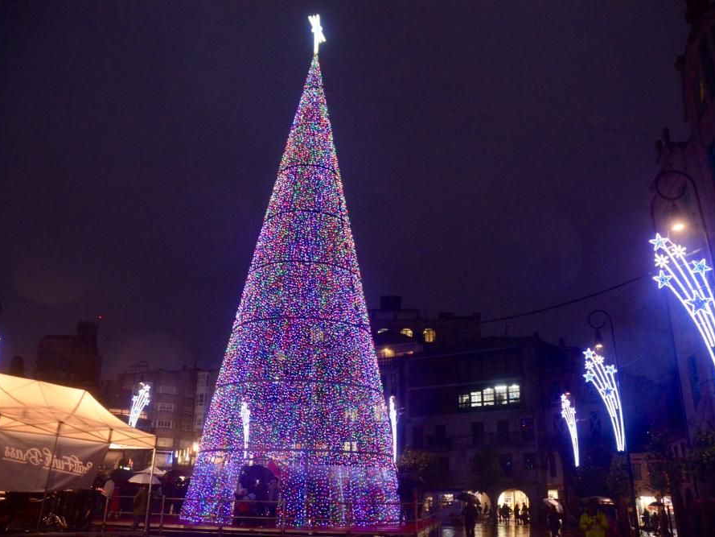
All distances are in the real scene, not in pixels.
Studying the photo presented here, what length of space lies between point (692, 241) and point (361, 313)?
15.6m

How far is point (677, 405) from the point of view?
31.0m

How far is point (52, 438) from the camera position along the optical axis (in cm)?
946

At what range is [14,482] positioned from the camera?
8661 mm

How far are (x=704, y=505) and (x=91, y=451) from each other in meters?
15.4

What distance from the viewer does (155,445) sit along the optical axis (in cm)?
1201

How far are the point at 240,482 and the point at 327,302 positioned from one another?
17.9 feet

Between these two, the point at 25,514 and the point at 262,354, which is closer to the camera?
the point at 25,514

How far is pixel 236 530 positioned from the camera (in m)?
15.3

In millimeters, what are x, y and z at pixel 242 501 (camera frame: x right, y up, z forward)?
(-2893, -5851, 15188)

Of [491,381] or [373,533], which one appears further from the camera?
[491,381]

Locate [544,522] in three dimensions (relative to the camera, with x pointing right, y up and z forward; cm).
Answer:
(1318, -1789, 4221)

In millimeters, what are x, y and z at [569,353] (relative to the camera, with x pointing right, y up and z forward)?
(20800, -8270, 58507)

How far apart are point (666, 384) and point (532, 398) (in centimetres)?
1448

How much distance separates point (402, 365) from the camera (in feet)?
195

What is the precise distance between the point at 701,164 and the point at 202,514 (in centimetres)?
2190

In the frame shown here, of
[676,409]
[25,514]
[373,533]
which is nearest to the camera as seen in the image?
[25,514]

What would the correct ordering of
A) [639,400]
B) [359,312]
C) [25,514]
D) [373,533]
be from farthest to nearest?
1. [639,400]
2. [359,312]
3. [373,533]
4. [25,514]

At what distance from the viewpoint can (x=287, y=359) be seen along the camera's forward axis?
17.0m

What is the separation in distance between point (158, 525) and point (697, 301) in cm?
1506

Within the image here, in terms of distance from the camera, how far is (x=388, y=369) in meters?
60.2

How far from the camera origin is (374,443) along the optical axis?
1712cm

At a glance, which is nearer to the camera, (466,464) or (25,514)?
(25,514)
